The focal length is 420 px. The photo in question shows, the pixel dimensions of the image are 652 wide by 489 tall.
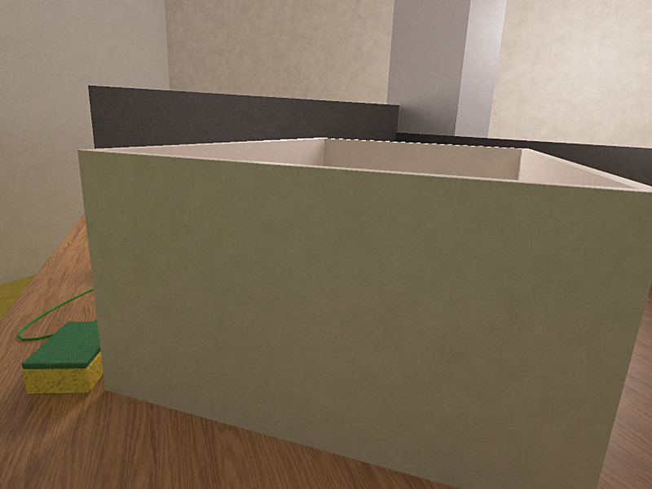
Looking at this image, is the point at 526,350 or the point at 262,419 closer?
the point at 526,350

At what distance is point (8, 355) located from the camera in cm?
44.6

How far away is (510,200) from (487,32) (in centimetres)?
139.5

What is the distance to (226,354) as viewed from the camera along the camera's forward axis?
34.1cm

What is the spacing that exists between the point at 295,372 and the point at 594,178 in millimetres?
270

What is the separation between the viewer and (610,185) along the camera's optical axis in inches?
11.19

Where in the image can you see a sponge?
(66, 361)

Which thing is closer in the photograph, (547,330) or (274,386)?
(547,330)

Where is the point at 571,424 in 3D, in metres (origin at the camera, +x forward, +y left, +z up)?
(0.268, -0.155, -0.114)

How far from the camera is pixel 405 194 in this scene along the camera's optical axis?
265mm

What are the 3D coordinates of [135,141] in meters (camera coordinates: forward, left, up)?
(1.465, 0.657, 0.356)

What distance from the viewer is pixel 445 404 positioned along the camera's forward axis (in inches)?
11.50

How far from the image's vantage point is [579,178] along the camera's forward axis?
0.360 m

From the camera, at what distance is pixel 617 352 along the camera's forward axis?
0.249 metres

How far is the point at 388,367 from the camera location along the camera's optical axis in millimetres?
299

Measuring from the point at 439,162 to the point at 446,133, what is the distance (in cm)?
75.0

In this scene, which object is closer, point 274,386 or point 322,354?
point 322,354

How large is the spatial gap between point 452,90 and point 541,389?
136.6 centimetres
